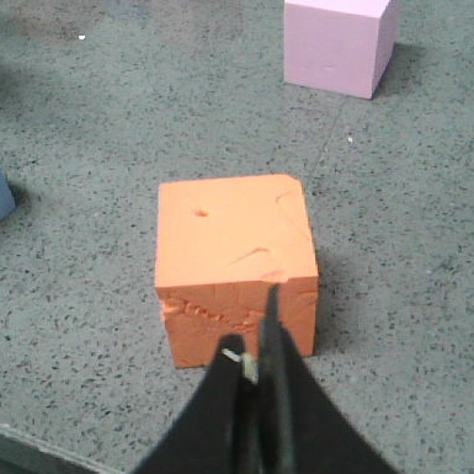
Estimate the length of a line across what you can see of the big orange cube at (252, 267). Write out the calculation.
True size ≈ 6.3 cm
Edges: (155, 277), (317, 262)
Size in pixels = √((317 − 155)² + (277 − 262)²) = 163 px
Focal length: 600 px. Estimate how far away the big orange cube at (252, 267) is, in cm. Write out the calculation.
Depth = focal length × true size ÷ size in pixels = 600 × 6.3 ÷ 163 = 23.2 cm
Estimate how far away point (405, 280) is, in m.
0.301
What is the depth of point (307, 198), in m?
0.344
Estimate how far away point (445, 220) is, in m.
0.328
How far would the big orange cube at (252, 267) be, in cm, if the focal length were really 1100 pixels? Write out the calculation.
Depth = focal length × true size ÷ size in pixels = 1100 × 6.3 ÷ 163 = 42.5 cm
